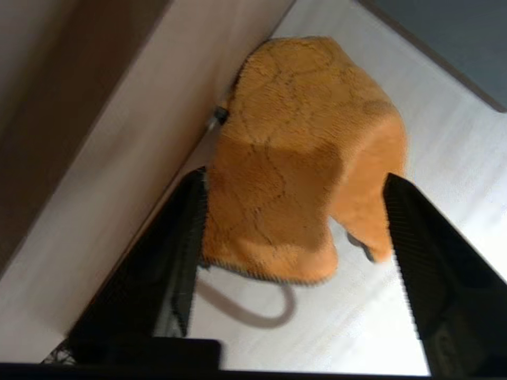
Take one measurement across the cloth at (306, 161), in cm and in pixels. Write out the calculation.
Real span: about 14.1 cm
Endpoints: (287, 282), (326, 37)
Apparent span = sqrt((326 - 287)^2 + (282 - 37)^2) = 248 px
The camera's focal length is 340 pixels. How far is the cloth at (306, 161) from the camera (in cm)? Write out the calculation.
Distance from the camera = focal length * real span / apparent span = 340 * 14.1 / 248 = 19.3 cm
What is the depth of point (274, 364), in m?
0.259
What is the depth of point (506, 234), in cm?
24.4
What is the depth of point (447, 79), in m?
0.226
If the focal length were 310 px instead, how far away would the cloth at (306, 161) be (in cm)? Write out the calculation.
Distance from the camera = focal length * real span / apparent span = 310 * 14.1 / 248 = 17.6 cm
